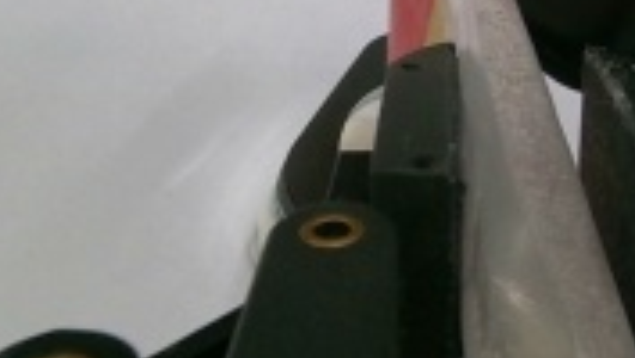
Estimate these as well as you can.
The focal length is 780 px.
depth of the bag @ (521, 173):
9.0 cm
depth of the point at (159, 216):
29.7 cm
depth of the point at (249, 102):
31.7 cm
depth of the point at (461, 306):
8.7 cm
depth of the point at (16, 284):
28.1 cm
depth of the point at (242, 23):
32.7 cm
